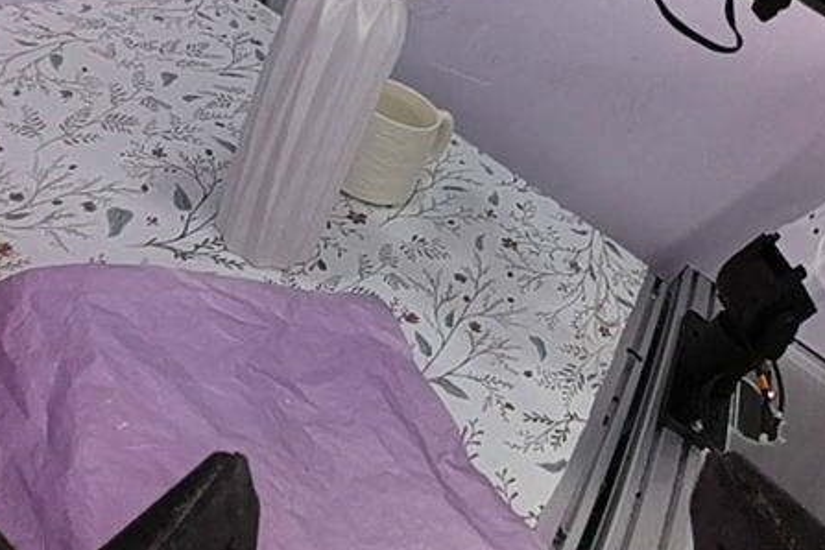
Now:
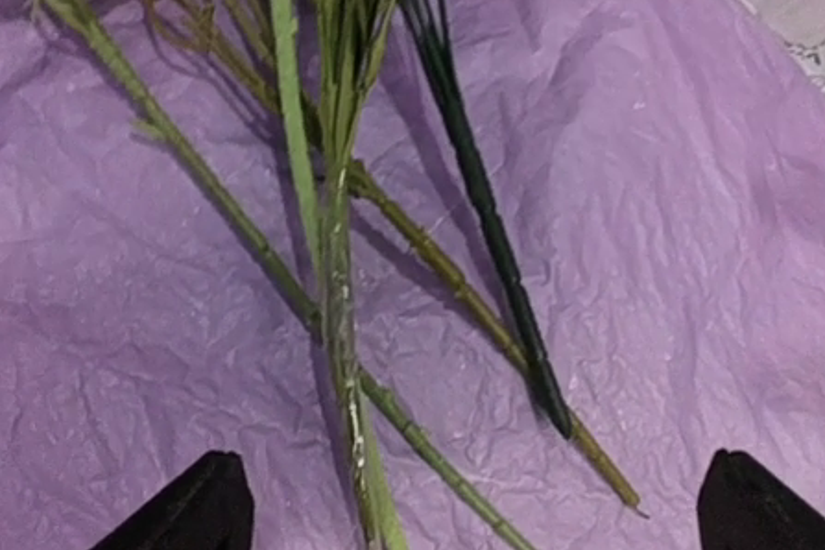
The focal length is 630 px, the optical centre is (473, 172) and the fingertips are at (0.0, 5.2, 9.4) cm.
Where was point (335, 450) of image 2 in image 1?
out of view
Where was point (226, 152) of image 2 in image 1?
out of view
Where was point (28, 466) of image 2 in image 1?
out of view
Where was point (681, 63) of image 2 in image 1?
[150, 368]
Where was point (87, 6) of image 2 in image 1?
out of view
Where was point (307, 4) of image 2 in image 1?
out of view
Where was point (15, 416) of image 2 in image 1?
out of view
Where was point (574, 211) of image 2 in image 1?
[103, 538]
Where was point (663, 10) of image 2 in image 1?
[121, 328]
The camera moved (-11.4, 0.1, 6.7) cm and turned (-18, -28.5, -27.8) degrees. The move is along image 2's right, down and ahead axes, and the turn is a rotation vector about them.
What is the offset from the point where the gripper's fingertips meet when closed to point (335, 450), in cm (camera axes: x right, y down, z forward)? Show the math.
Same point in image 1: out of view, so can't triangulate
Depth by eye ≈ 18.7 cm
Right of the camera ≈ -4.5 cm
Down from the camera ≈ 9.0 cm
Offset = (right, down, depth) - fingertips = (-4.5, 9.0, 18.7) - (0.0, 5.2, 9.4) = (-4.5, 3.8, 9.3) cm
Would closing now pinch that exact spot? no
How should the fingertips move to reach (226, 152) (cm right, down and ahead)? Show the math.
Same point in image 1: out of view, so can't triangulate
Depth by eye ≈ 20.9 cm
Right of the camera ≈ -8.7 cm
Down from the camera ≈ -0.7 cm
Offset = (right, down, depth) - fingertips = (-8.7, -0.7, 20.9) - (0.0, 5.2, 9.4) = (-8.7, -5.9, 11.5) cm
Would closing now pinch that exact spot? no
